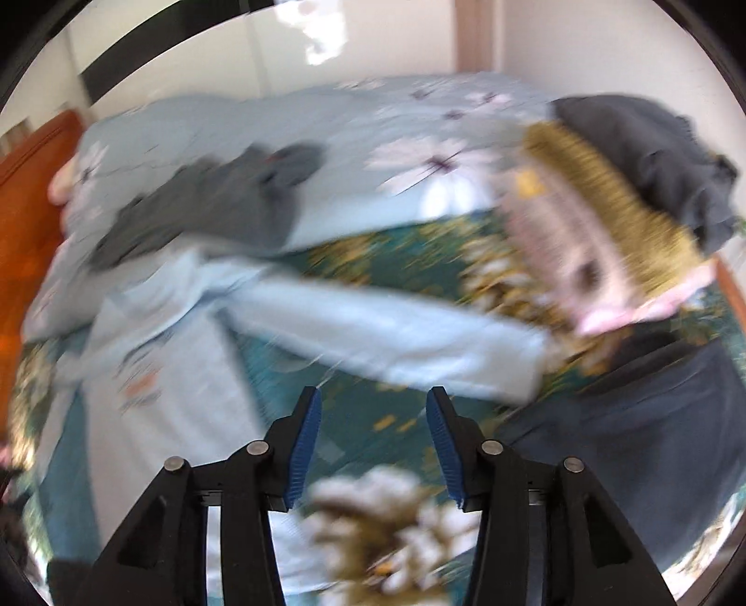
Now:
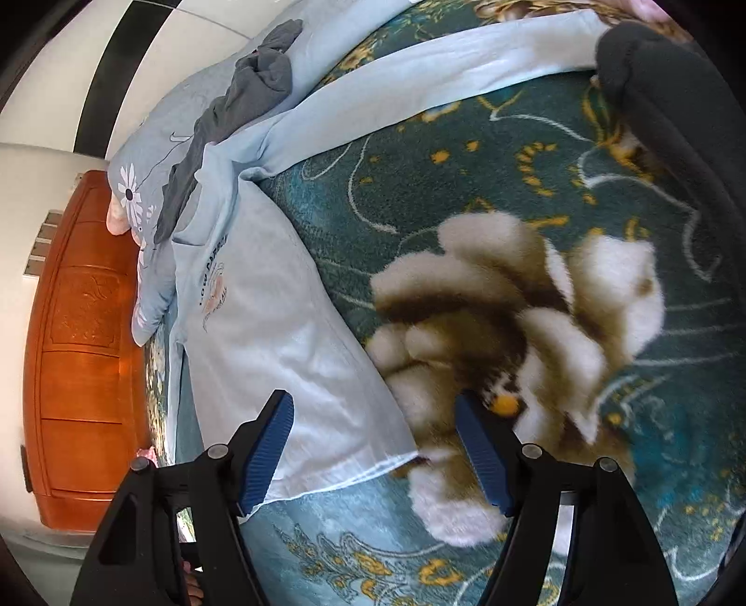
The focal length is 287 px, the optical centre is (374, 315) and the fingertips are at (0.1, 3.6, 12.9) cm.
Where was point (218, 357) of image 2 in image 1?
[133, 448]
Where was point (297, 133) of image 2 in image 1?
[271, 307]
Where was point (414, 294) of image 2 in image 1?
[341, 506]
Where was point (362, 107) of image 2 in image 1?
[337, 335]
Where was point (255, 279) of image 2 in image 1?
[196, 415]
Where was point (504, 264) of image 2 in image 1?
[397, 507]
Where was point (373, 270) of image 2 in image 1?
[315, 477]
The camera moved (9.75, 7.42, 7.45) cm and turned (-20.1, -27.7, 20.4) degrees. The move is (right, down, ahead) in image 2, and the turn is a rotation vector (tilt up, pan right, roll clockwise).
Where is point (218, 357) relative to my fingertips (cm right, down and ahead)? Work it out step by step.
Match in image 1: (133, 448)
Lens distortion: too large to triangulate
Depth: about 28.3 cm
Right of the camera: about -17.3 cm
Down from the camera: about 4.6 cm
From the fingertips = (right, down, depth) - fingertips = (-17.3, 4.6, 28.3) - (0.1, 3.6, 12.9) = (-17.4, 1.0, 15.4) cm
Between the fingers? no
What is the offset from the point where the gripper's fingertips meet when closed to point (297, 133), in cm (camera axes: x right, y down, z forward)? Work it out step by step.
Match in image 1: (271, 307)
Lens distortion: too large to triangulate
Depth: about 22.3 cm
Right of the camera: about -7.3 cm
Down from the camera: about -17.2 cm
From the fingertips = (right, down, depth) - fingertips = (-7.3, -17.2, 22.3) - (0.1, 3.6, 12.9) = (-7.4, -20.8, 9.4) cm
Between the fingers? no
